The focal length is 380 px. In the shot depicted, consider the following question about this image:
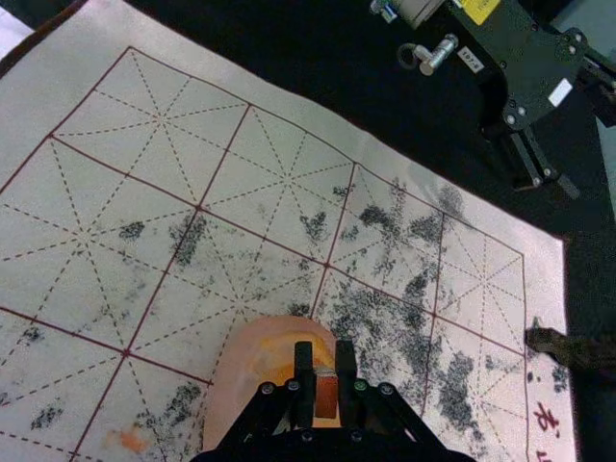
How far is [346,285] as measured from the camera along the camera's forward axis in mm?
278

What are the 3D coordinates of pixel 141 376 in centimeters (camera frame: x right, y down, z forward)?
(-9.0, 8.0, 20.6)

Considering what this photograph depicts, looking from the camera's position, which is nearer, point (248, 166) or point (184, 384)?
point (184, 384)

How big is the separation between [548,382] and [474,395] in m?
0.085

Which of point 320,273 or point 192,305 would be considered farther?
point 320,273

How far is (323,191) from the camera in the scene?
0.300 m

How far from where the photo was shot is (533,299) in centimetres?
35.0

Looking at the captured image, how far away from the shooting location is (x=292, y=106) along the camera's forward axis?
32.0 cm

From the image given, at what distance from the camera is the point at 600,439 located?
0.316 meters

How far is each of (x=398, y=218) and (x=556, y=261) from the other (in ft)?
0.632

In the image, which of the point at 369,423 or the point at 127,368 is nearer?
the point at 369,423

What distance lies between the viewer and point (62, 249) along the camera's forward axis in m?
0.213

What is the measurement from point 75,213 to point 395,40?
0.360m

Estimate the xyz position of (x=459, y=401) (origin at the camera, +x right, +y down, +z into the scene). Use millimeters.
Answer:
(114, 126, 279)

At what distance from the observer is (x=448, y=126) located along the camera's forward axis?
0.396 m

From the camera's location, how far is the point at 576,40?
0.243 m

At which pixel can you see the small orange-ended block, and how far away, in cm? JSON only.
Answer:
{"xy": [325, 395], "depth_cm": 15.1}

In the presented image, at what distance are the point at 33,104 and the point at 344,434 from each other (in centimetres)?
26.4
